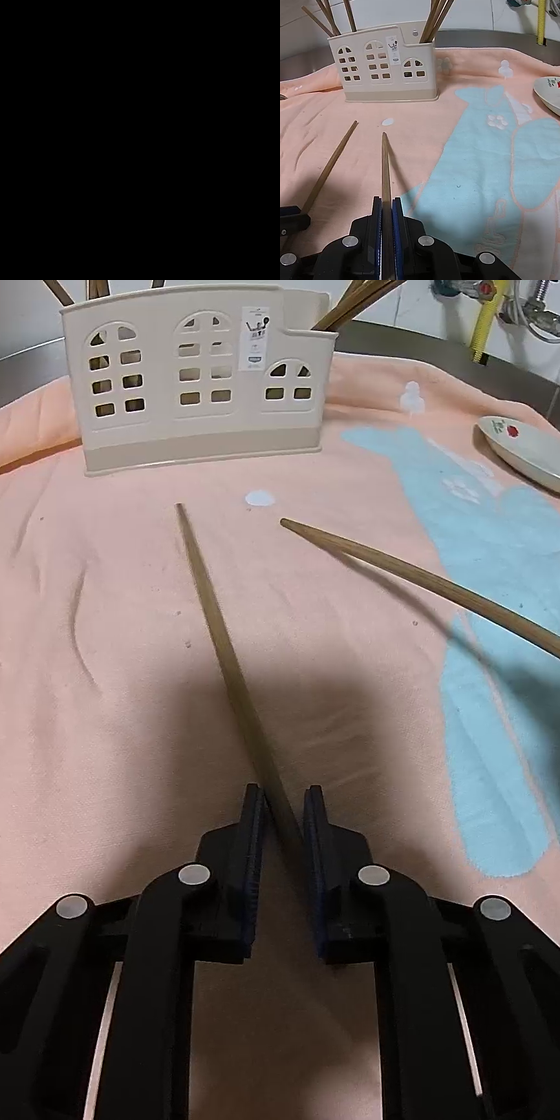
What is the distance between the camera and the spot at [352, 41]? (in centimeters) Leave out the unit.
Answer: 30.4
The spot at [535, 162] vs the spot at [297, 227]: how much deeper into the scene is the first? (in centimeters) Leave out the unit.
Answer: 6.9
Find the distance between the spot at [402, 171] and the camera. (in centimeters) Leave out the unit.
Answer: 22.1
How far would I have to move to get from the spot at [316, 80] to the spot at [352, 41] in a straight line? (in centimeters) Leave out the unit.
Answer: 21.3
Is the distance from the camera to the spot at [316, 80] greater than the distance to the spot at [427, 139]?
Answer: yes
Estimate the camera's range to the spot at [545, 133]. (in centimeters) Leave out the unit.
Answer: 26.0
